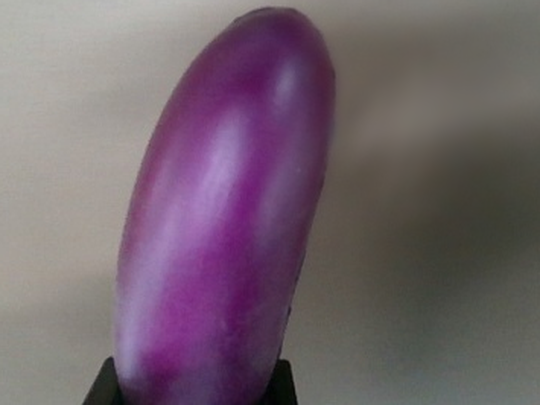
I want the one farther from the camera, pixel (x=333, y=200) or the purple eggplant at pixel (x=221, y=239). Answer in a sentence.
Of pixel (x=333, y=200) and the purple eggplant at pixel (x=221, y=239), the more remote from the camera is pixel (x=333, y=200).
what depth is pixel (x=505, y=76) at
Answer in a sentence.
Relative to the camera, pixel (x=505, y=76) sits at a depth of 18.0 cm.
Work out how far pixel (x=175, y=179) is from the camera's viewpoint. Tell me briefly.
The camera is separated from pixel (x=175, y=179) by 11.1 cm.
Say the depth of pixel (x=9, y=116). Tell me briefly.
Pixel (x=9, y=116) is at a depth of 19.7 cm.
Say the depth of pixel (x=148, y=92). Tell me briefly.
From the lens, pixel (x=148, y=92) is about 19.0 cm away.
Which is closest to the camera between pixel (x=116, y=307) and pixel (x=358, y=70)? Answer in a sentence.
Of pixel (x=116, y=307) and pixel (x=358, y=70), the shallower in depth is pixel (x=116, y=307).
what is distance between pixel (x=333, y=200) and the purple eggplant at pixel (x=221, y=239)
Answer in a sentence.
The distance from pixel (x=333, y=200) to the purple eggplant at pixel (x=221, y=239) is 9.5 cm.
